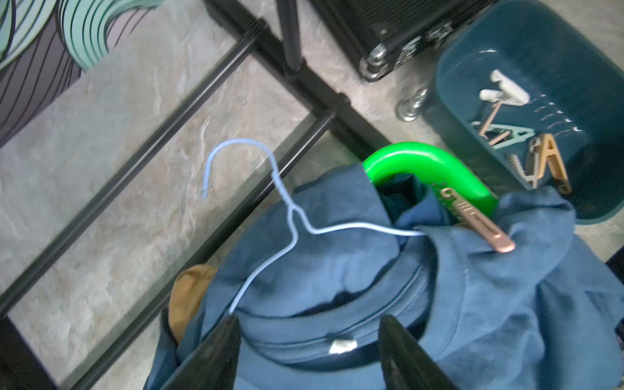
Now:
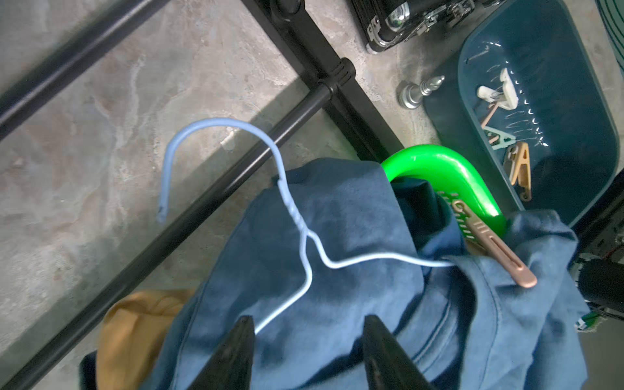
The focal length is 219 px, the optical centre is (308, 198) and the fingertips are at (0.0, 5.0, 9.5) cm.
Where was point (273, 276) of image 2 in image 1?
[274, 241]
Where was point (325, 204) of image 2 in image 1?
[318, 195]
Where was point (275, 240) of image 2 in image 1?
[282, 222]
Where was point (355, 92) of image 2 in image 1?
[351, 116]
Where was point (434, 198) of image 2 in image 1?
[418, 186]
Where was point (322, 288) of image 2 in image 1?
[306, 247]
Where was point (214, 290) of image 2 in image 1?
[236, 250]
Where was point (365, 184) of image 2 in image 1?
[347, 177]
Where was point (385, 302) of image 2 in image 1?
[356, 259]
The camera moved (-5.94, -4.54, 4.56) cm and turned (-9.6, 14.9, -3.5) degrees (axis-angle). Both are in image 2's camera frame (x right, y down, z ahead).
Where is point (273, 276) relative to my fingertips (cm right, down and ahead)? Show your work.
Same point in image 1: (274, 241)
Lens distortion: small
With the camera's turn undone = (274, 241) rotated by (9.6, -14.9, 3.5) degrees = (211, 201)
Parallax in y = 201 − 276 = -75 px
Pixels from centre = 201 − 198 = 3 px
Depth = (focal length × move down − pixels from centre × move ahead) / parallax = (219 × (-4.54) − 3 × 4.56) / (-75) = (-994.26 − 13.68) / (-75) = -1007.94 / (-75) = 13.4 cm
Right of the camera ≈ -2.1 cm
Down from the camera ≈ 4.4 cm
Offset = (right, down, depth) − fingertips = (-2.1, 4.4, 13.4) − (0.0, 5.0, 9.5) = (-2.1, -0.6, 3.9) cm
Between the fingers? no
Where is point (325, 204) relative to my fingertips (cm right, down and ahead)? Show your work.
Same point in image 1: (318, 195)
Lens distortion: small
With the camera's turn undone = (318, 195) rotated by (9.6, -14.9, 3.5) degrees = (261, 156)
Parallax in x = 261 − 325 = -64 px
Pixels from centre = 261 − 308 = -47 px
Depth = (focal length × move right − pixels from centre × move ahead) / parallax = (219 × (-5.94) − (-47) × 4.56) / (-64) = (-1300.86 − (-214.32)) / (-64) = -1086.54 / (-64) = 17.0 cm
Right of the camera = (x − centre x) × depth / focal length = (325 − 308) × 17.0 / 219 = 1.3 cm
Down from the camera = (y − centre y) × depth / focal length = (204 − 198) × 17.0 / 219 = 0.5 cm
Offset = (right, down, depth) − fingertips = (1.3, 0.5, 17.0) − (0.0, 5.0, 9.5) = (1.3, -4.5, 7.5) cm
Between the fingers? no
